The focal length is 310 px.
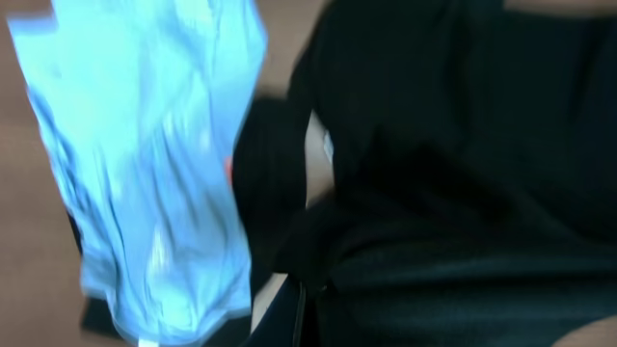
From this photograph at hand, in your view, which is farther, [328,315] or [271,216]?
[271,216]

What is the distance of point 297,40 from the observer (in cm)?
38.3

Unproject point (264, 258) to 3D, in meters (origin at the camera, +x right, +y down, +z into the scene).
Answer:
(-0.057, 0.107, 0.395)

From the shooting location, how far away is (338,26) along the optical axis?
38.1 cm

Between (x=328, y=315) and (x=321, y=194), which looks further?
(x=321, y=194)

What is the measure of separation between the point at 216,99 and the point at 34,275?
1.033 feet

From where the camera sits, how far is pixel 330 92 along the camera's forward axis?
38.3cm

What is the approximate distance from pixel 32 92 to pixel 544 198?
2.026ft

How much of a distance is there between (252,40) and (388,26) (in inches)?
6.53

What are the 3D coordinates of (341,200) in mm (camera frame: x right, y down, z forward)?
(39, 33, 388)

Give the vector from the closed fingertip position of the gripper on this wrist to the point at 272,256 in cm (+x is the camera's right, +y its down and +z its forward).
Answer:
(-4.6, 7.0, 29.7)

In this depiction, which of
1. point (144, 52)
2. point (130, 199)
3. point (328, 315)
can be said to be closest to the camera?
point (328, 315)

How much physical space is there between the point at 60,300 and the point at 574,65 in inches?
27.93

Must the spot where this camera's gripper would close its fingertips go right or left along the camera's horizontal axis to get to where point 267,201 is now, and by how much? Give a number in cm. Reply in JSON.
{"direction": "left", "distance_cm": 5.1}

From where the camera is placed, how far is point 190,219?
0.372 meters

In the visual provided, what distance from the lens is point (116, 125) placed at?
0.351m

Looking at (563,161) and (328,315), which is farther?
(563,161)

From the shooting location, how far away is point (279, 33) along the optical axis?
380 millimetres

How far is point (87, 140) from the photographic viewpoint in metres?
0.356

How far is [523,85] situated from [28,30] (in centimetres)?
58.9

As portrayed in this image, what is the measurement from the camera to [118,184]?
364 mm

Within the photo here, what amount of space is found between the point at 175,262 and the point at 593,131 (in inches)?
21.55

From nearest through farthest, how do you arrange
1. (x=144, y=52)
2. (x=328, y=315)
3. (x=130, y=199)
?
(x=328, y=315) → (x=144, y=52) → (x=130, y=199)

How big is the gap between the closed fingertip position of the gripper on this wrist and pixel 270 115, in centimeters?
30.4

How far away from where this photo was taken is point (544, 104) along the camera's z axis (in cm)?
38.7

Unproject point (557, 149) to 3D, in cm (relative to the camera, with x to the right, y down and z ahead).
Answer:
(31.1, -3.1, 38.8)

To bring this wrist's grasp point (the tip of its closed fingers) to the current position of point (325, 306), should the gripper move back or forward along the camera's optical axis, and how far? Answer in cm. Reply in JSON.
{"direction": "back", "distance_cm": 2.6}
